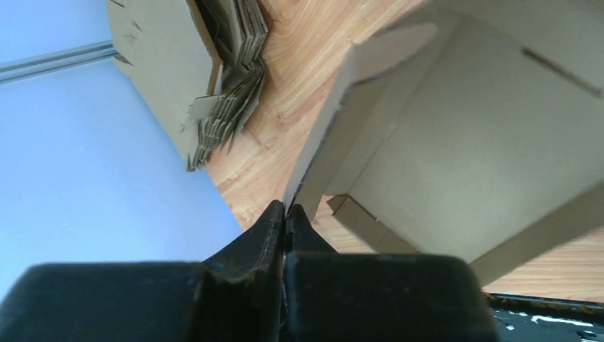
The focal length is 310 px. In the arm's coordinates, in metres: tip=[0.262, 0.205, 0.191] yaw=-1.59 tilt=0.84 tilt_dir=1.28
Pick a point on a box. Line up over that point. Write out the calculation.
Box: at (451, 153)
Going straight down, the gripper lands at: (443, 102)
Error right in the image ≈ 0.017 m
Error up in the image ≈ -0.041 m
Image right, in the arm's axes = (cos(yaw), sin(yaw)) = (cos(-1.59), sin(-1.59)) = (-0.019, -1.000)
Image up, in the arm's axes = (-sin(yaw), cos(yaw)) = (1.000, -0.019)
Move = error right × image right + error up × image up = 0.017 × (-0.019, -1.000) + (-0.041) × (1.000, -0.019) = (-0.041, -0.016) m
Goal = tip + move = (0.262, 0.205) + (-0.041, -0.016) = (0.221, 0.189) m
Length of the move = √((-0.041)² + (-0.016)²) = 0.044 m
Already lined up (within 0.02 m)? 0.044 ≥ 0.02, so no
